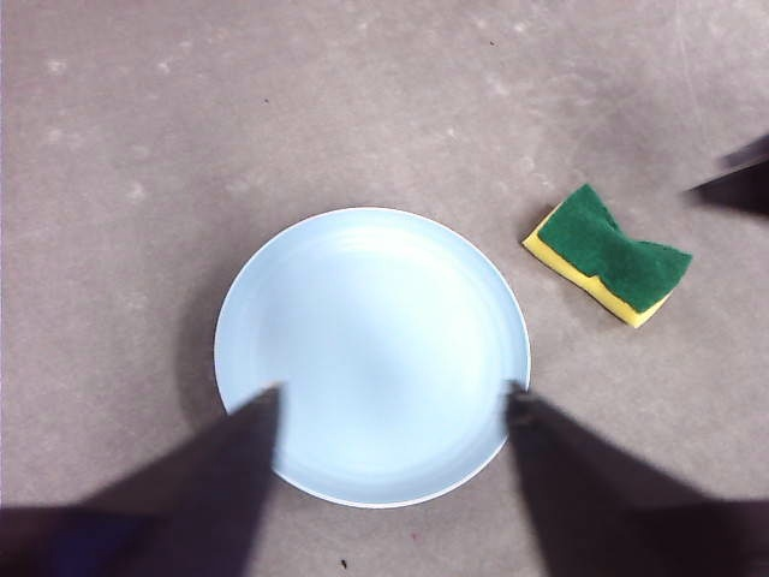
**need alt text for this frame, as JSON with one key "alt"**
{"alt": "A pale blue round plate and a green and yellow sponge seen from above, with dark gripper fingers at the edges"}

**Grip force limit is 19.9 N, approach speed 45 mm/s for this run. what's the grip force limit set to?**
19.9 N

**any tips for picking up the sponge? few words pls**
Pinch gently across its sides, it's soft

**How far must I push the gripper forward so the fingertips line up with the point @ x=609, y=254 in centimetres? Use a full sentence.**
Ignoring sideways offset, the point @ x=609, y=254 is ahead of the fingertips along the gripper's pointing direction by 26.3 cm.

**you're the gripper. is the plate @ x=373, y=355 less than 57 cm from your fingertips? (Y/N)**
Y

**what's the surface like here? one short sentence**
It's a dull grey-brown surface with scuffs and a few small specks.

